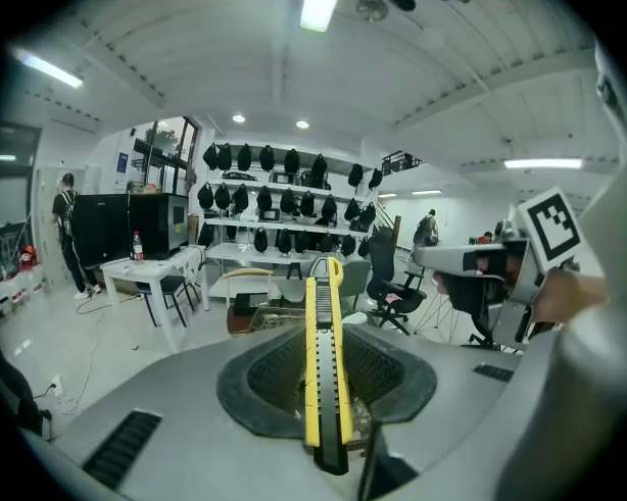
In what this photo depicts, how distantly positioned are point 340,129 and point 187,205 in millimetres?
2298

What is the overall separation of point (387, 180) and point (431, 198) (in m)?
1.784

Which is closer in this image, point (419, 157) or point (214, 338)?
point (214, 338)

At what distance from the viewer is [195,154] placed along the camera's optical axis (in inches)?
188.04

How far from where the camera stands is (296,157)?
1.394 metres

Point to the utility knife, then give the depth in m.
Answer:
(324, 358), 0.088 m

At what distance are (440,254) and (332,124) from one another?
260.5 cm

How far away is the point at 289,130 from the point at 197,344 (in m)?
7.182

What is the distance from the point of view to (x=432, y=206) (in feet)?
14.105

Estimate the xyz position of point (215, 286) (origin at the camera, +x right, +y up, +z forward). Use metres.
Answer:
(-1.225, -0.446, 1.740)

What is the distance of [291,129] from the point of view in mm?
5275

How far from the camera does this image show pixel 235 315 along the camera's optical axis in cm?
97.4

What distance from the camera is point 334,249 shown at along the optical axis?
187.0 cm

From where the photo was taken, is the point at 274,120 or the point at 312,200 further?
the point at 274,120

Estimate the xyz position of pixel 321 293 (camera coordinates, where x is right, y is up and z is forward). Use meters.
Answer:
(0.006, -0.032, 0.113)

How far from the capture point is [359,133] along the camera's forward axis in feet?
6.626

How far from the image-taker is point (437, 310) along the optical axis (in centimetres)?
187.6

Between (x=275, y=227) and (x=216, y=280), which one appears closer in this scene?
(x=275, y=227)
